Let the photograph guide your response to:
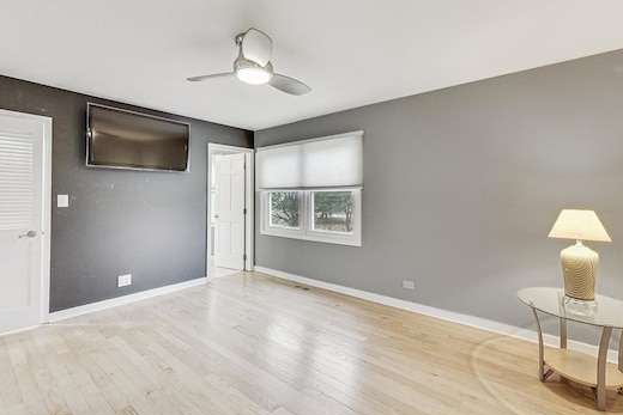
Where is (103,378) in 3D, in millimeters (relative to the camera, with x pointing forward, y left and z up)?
(2285, 1449, -1195)

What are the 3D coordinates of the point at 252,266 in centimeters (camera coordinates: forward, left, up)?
(532, 99, -98)

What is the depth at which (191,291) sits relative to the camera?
429cm

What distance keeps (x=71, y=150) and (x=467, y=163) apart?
4155mm

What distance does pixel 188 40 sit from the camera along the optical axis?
7.38 feet

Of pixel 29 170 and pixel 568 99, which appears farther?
pixel 29 170

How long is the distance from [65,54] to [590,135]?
4.25 m

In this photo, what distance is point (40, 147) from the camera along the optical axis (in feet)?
10.5

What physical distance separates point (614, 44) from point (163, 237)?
4.95m

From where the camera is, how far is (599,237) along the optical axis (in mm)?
1935

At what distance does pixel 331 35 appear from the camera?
7.01 feet

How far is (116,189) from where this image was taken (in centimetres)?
378

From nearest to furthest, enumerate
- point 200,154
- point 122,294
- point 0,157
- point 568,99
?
point 568,99 → point 0,157 → point 122,294 → point 200,154

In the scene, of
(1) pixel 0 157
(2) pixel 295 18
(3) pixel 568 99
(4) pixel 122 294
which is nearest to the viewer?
(2) pixel 295 18

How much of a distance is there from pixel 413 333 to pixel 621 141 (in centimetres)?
231

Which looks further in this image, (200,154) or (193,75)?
(200,154)

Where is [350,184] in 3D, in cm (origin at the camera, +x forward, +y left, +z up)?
(395, -51, 30)

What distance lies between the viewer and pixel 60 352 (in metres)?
2.69

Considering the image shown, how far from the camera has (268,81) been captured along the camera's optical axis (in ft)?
7.61

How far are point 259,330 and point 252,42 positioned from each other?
2.48m

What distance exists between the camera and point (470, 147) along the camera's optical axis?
2999 millimetres

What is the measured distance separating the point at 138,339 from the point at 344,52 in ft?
10.0
